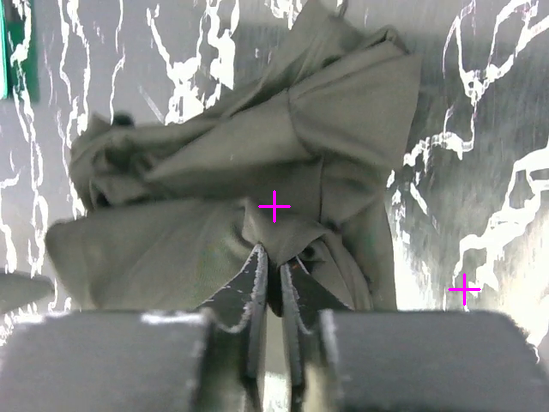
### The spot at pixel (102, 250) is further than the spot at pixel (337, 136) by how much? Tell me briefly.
Looks like 3.9cm.

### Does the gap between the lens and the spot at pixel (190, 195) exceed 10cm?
yes

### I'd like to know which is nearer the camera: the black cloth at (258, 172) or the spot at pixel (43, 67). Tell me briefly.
That would be the black cloth at (258, 172).

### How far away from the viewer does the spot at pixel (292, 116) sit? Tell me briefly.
It's roughly 18.6cm from the lens.

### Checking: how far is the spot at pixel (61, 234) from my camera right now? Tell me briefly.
Looks like 22.9cm.

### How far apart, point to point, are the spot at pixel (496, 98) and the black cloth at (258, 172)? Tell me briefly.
About 13.5cm, straight-line.

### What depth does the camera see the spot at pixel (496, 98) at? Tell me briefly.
Its depth is about 17.4cm.

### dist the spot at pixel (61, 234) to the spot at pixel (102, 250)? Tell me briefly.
Around 3.6cm, point to point.

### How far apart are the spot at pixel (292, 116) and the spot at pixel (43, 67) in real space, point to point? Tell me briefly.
Estimated: 23.0cm.

